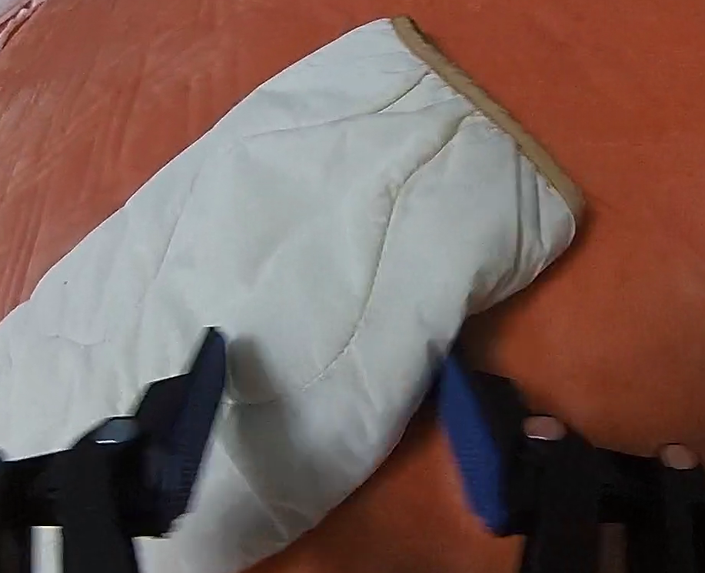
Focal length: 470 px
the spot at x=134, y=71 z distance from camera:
28.0 centimetres
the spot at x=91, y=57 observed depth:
34.6 centimetres
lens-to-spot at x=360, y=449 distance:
10.7 centimetres
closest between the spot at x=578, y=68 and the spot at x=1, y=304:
The spot at x=578, y=68
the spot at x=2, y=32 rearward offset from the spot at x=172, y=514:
68.2 centimetres
